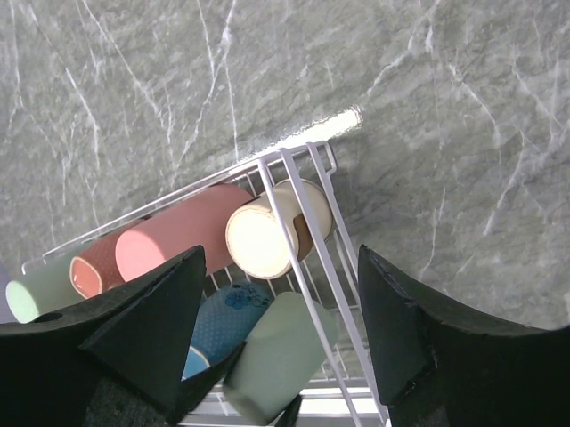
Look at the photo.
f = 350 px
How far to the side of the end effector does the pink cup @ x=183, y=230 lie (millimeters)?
Just about 86 mm left.
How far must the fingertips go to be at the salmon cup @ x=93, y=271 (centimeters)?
Estimated at 29.1 cm.
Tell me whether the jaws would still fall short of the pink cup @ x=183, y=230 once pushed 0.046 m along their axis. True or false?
True
